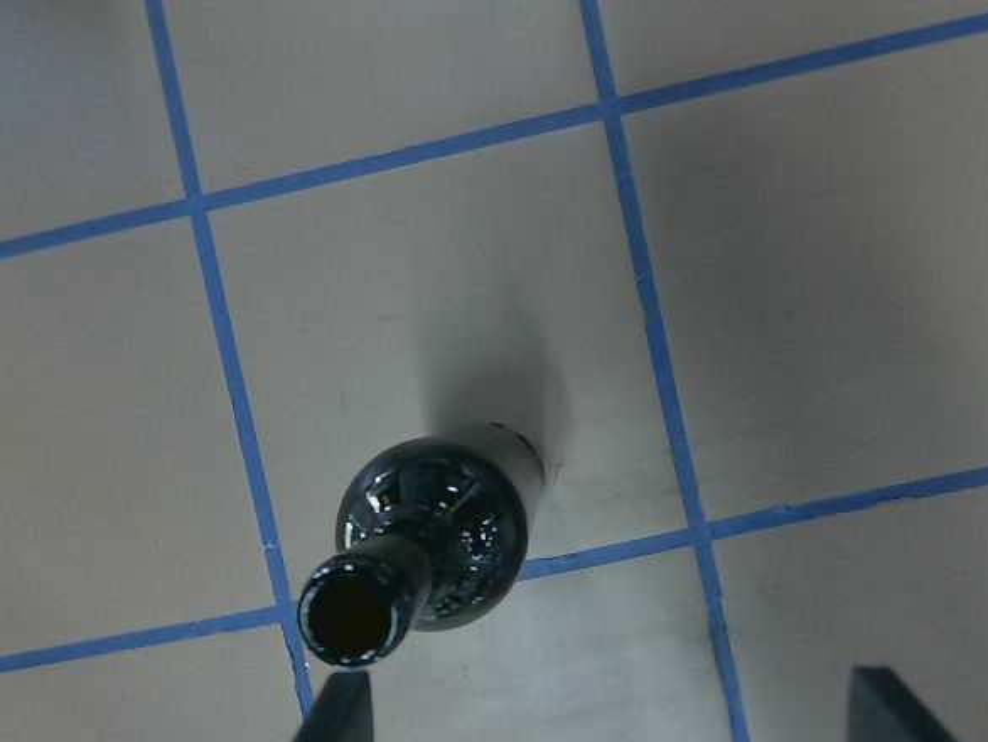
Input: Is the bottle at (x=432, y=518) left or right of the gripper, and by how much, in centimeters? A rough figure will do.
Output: 5 cm left
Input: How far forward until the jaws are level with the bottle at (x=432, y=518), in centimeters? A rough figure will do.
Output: 11 cm
